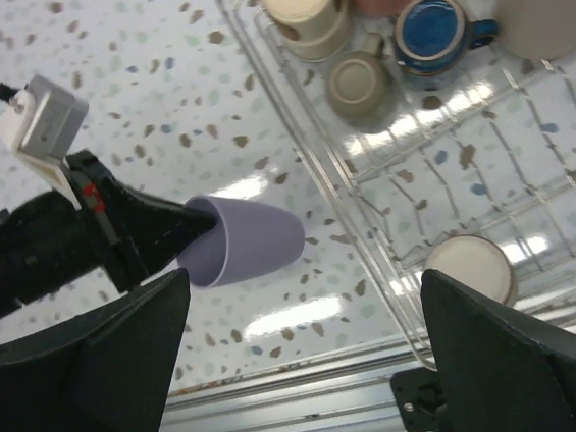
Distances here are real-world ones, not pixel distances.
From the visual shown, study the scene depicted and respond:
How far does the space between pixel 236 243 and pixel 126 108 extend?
12.68 inches

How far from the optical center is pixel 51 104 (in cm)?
25.4

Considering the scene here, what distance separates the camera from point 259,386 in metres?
0.510

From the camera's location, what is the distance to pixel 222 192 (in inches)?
19.97

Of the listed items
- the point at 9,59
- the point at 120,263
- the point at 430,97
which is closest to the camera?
the point at 120,263

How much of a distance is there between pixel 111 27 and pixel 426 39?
1.386ft

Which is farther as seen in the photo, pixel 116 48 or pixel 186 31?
pixel 116 48

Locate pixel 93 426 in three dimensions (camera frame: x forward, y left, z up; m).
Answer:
(0.087, 0.042, -0.046)

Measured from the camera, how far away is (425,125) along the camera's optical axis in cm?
42.0

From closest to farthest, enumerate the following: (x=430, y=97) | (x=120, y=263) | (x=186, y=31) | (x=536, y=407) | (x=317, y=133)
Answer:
(x=536, y=407)
(x=120, y=263)
(x=430, y=97)
(x=317, y=133)
(x=186, y=31)

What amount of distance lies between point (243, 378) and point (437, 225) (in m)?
0.313

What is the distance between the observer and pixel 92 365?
3.41 inches

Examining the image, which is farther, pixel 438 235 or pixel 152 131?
pixel 152 131

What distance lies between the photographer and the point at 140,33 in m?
0.527

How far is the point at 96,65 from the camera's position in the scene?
55.4cm

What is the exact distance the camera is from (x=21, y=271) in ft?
0.871

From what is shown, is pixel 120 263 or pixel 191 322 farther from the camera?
pixel 191 322

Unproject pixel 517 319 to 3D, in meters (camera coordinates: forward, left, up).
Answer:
(0.090, -0.054, -0.024)

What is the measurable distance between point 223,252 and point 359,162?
0.607 ft

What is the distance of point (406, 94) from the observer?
423 millimetres

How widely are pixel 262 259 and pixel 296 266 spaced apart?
5.36 inches

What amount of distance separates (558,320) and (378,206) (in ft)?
0.723

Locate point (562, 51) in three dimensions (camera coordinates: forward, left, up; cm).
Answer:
(33.4, -23.6, 14.2)
